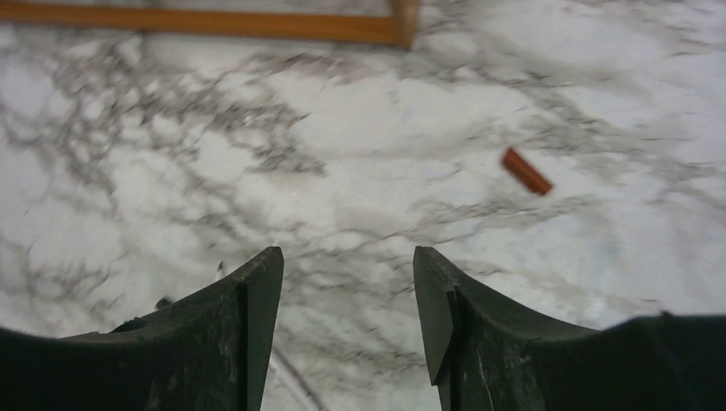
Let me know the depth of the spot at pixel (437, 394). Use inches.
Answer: 10.0
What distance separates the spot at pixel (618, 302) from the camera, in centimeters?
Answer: 24.3
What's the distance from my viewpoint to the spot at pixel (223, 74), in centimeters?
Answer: 34.0
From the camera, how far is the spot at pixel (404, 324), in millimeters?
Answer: 268
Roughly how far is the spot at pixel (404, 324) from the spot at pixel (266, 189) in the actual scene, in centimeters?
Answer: 15.4
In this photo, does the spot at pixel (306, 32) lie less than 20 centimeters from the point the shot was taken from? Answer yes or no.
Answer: No
